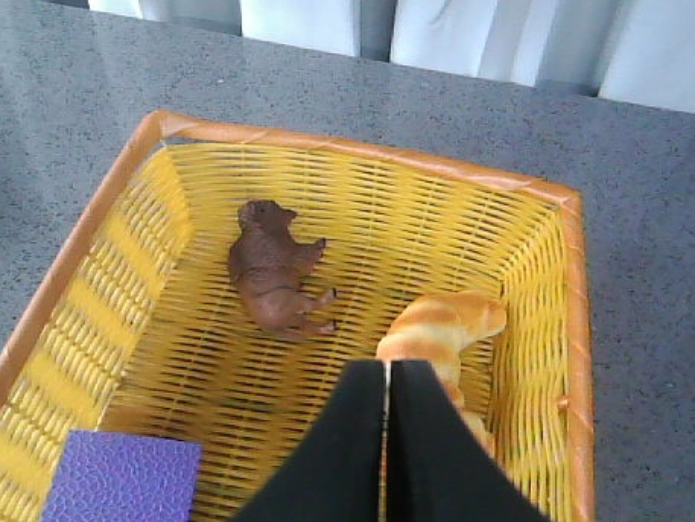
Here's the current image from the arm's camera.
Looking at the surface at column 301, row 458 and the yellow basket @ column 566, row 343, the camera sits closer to the surface at column 301, row 458.
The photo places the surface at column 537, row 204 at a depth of 47.9 cm.
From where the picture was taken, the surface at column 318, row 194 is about 49.4 cm away.
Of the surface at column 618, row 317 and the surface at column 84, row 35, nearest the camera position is the surface at column 618, row 317.
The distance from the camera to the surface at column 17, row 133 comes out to 56.3 cm.
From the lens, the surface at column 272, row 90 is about 61.0 cm away.
